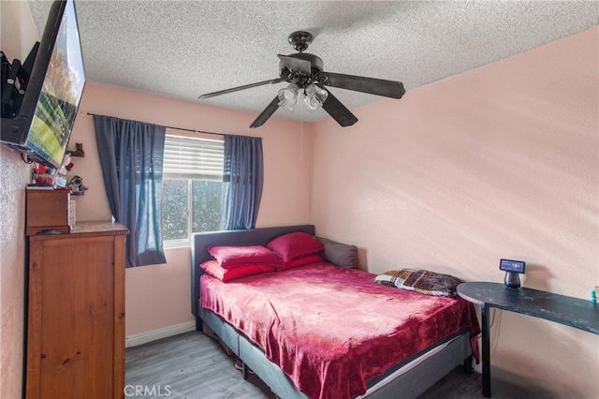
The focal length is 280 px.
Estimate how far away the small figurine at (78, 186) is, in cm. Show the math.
Opposite edges: (72, 177), (83, 195)
True span ≈ 19.2 cm
Span in the image = sqrt((83 - 72)^2 + (195 - 177)^2) = 21 px
Distance = focal length * true span / span in the image = 280 * 19.2 / 21 = 256.0 cm
